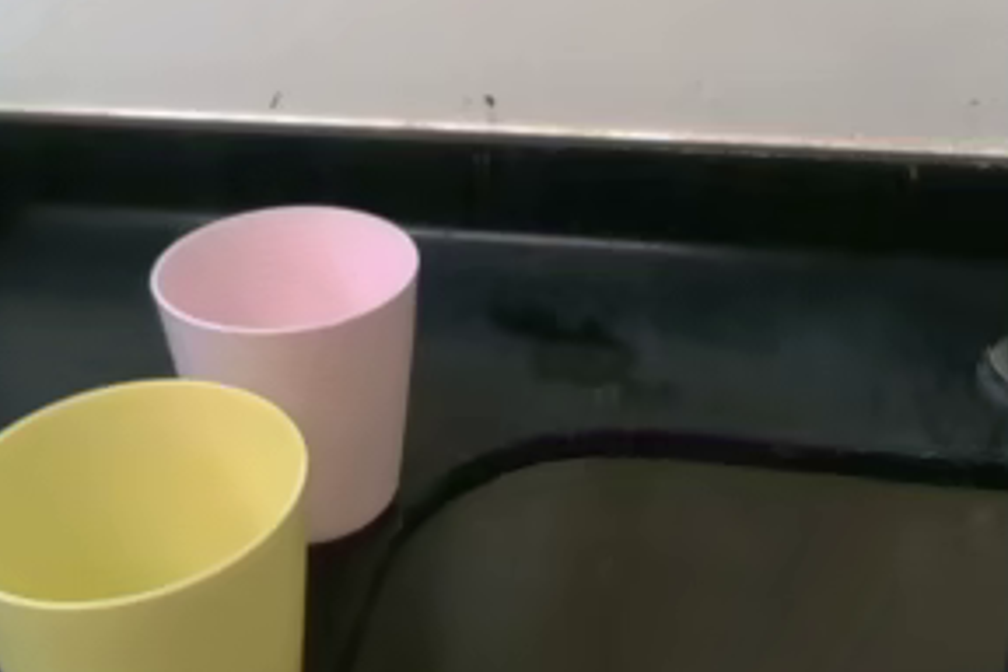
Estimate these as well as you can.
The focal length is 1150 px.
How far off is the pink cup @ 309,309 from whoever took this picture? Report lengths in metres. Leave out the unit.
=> 0.370
